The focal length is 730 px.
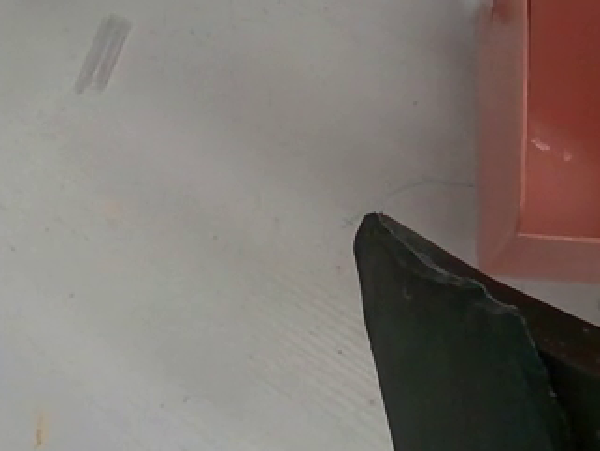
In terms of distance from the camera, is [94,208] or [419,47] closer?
[94,208]

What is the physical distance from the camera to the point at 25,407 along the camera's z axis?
320 mm

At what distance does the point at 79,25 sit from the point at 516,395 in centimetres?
34.1

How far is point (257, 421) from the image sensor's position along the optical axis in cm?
31.9

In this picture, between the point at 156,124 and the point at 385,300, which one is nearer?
the point at 385,300

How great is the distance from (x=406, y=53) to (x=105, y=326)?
19.5 centimetres

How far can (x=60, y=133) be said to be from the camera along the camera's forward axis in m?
0.35

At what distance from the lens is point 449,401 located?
109mm

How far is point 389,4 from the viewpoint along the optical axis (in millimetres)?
374

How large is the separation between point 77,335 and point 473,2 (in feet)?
0.71

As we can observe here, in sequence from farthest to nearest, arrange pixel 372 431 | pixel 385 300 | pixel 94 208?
pixel 94 208, pixel 372 431, pixel 385 300

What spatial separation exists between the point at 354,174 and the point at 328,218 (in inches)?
0.96

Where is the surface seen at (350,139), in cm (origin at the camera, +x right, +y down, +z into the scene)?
(2.3, -4.1, 35.4)

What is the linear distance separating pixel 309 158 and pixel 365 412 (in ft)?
0.38

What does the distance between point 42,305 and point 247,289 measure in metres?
0.10

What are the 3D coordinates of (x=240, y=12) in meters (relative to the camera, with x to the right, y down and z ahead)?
(-0.031, -0.111, 0.374)

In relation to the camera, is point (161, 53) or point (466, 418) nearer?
point (466, 418)

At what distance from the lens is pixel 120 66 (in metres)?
0.37

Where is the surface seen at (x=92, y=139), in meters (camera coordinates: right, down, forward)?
(-0.104, -0.043, 0.354)

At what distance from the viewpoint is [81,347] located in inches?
12.87

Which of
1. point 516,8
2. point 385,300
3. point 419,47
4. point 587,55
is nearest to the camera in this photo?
point 385,300

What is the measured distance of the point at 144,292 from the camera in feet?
1.09

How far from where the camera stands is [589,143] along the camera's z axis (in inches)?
10.65
